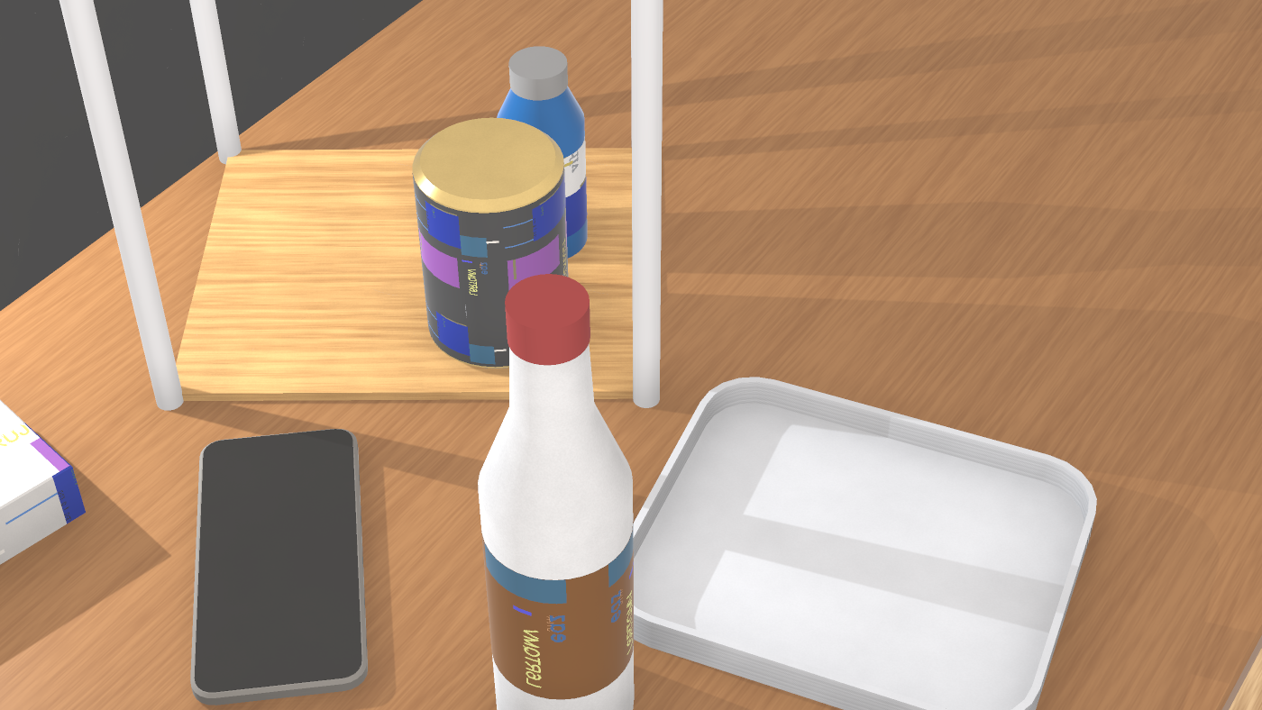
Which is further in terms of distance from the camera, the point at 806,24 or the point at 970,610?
the point at 806,24

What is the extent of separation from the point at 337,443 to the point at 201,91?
1.912 ft

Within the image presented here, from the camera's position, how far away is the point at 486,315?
95.2 cm

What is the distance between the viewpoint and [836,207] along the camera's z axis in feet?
3.565

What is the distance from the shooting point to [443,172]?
0.923m

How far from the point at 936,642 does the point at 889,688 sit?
0.034m

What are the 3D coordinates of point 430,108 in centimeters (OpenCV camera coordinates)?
(-12.1, -14.9, 115.9)

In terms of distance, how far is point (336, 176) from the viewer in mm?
1101

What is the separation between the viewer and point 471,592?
34.63 inches

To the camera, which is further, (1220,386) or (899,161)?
(899,161)

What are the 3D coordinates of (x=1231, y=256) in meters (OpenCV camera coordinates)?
(0.331, -0.054, 1.054)

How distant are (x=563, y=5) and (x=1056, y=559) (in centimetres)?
53.5

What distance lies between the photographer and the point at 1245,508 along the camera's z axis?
0.916 m

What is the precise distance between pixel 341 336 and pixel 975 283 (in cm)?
34.2

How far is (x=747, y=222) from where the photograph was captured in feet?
3.535

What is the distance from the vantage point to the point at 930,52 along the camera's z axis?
1201mm

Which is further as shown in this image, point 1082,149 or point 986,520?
point 1082,149
